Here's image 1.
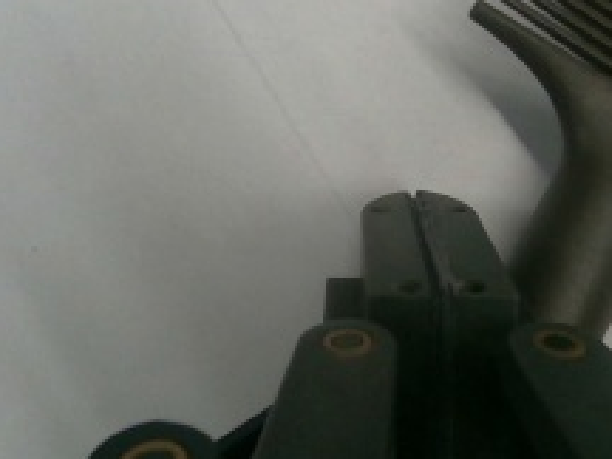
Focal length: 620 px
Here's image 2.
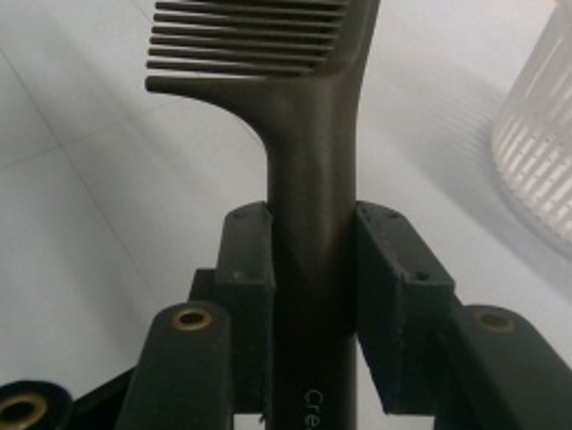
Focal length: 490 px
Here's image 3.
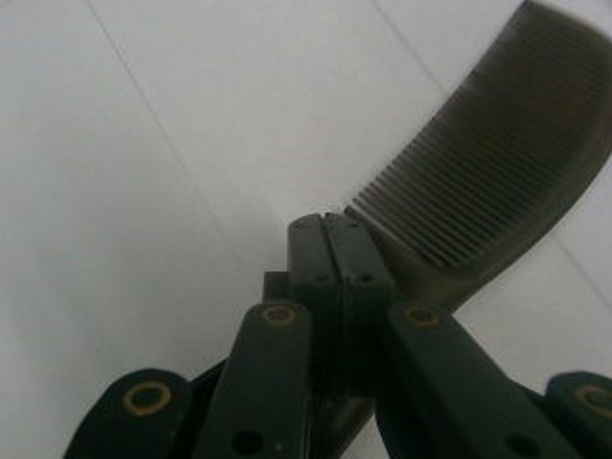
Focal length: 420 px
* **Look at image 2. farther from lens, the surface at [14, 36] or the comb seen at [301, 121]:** surface at [14, 36]
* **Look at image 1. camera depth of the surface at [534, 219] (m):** 0.088
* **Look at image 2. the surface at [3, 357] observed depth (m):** 0.187
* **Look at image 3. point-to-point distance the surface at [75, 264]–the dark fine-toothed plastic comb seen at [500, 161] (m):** 0.148
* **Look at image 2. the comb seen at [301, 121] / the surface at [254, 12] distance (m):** 0.021
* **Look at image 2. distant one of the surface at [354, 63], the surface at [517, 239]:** surface at [517, 239]
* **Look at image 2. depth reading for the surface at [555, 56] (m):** 0.225
